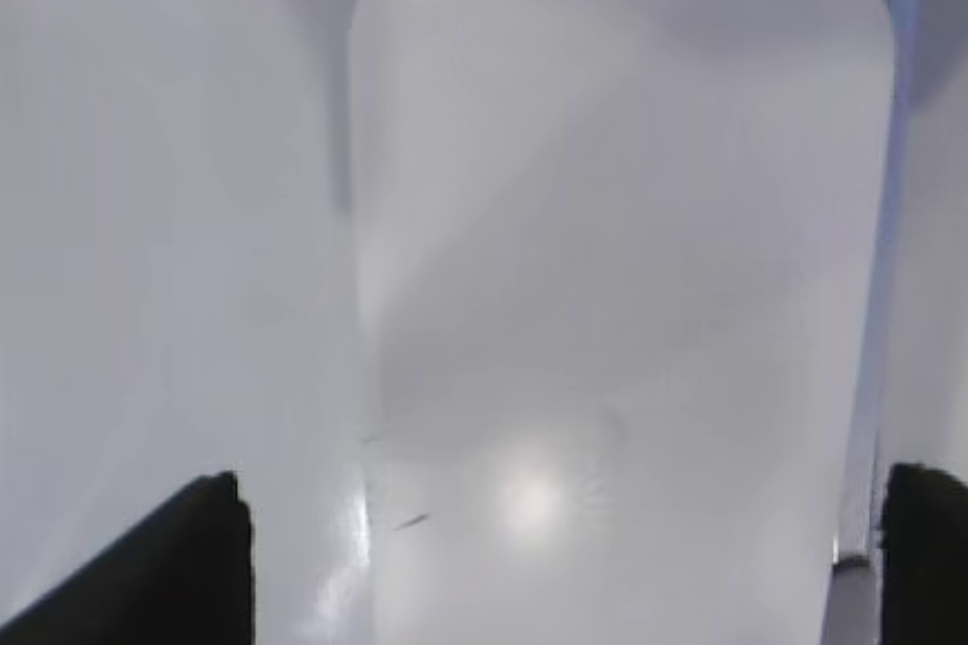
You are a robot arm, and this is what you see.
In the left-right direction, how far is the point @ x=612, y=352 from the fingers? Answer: 0.3 inches right
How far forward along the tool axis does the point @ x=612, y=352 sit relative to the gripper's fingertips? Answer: 0.7 inches
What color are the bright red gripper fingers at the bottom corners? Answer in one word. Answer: Black
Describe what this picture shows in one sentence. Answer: Two black gripper fingers reach in from the lower corners over smooth, shiny, whitish-grey surfaces, with a bright reflection and a small dark mark on the middle one.
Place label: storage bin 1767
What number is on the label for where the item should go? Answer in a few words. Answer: Storage bin 1767
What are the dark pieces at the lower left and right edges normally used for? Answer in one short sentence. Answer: They look like gripper fingers, which are used for grasping and holding objects.
